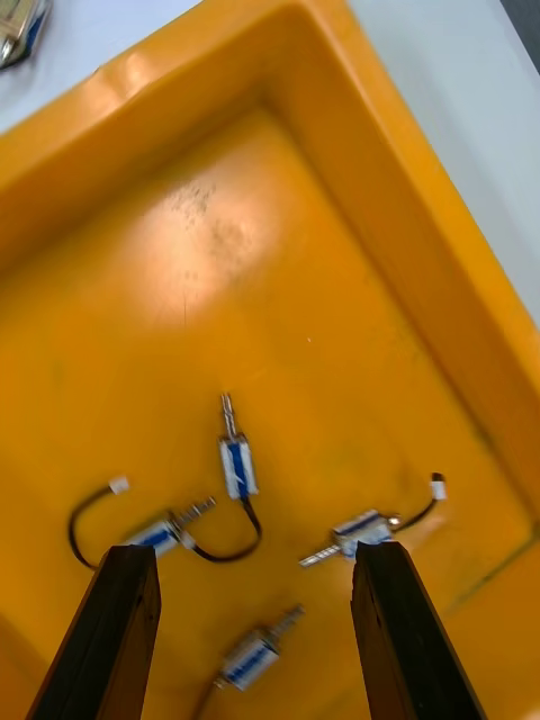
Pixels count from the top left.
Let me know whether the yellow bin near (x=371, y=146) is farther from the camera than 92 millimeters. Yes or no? Yes
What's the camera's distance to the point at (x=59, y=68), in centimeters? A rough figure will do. About 22 centimeters.
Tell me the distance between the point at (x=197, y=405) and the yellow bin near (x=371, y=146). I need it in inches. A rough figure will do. Looks like 6 inches.
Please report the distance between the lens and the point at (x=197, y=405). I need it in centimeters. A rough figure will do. The camera is 23 centimeters from the point at (x=197, y=405).
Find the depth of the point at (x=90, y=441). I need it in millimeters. I'd estimate 227 millimeters.
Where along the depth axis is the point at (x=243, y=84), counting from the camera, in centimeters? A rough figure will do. Around 20 centimeters.
